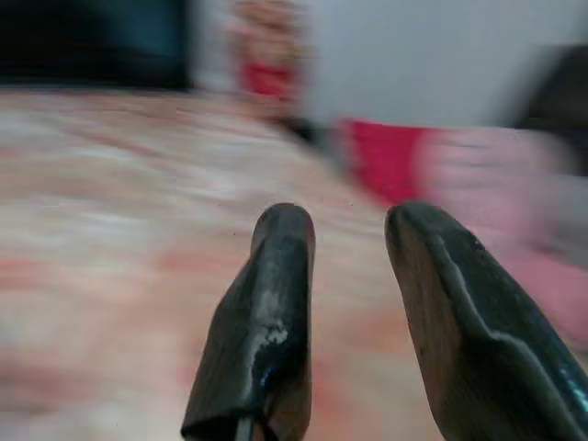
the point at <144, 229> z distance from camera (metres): 0.322
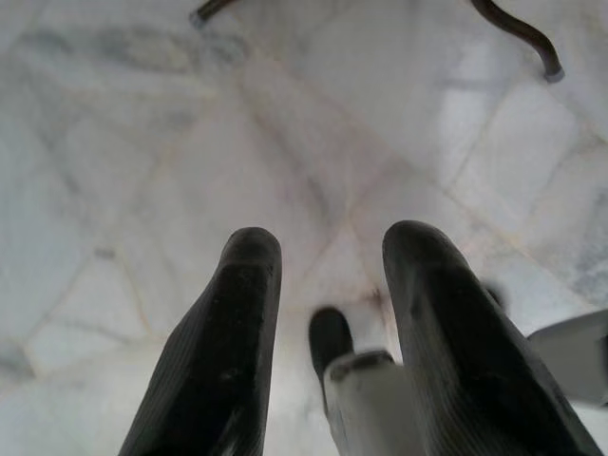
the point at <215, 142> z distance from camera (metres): 0.649
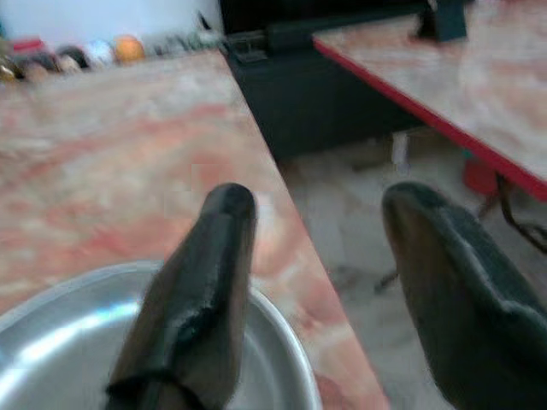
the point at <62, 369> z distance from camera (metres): 0.192
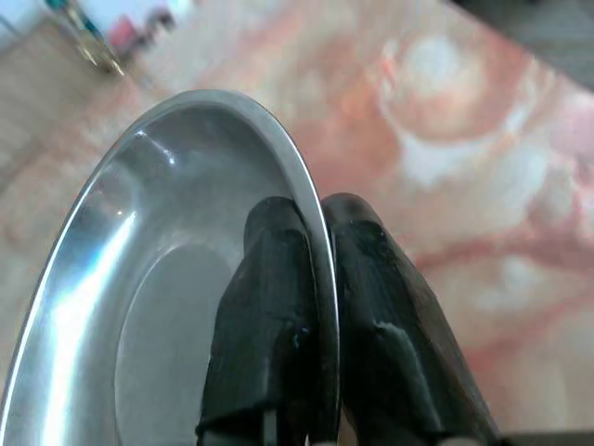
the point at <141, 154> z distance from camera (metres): 0.173
